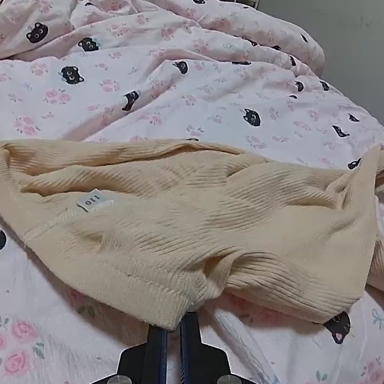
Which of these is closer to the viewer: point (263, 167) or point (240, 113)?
Point (263, 167)
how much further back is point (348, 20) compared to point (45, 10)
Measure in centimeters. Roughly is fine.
93 centimetres
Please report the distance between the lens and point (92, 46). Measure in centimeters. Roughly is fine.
43 centimetres
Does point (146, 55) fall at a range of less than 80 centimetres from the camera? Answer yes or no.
Yes
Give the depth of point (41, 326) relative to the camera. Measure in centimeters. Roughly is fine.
11 centimetres
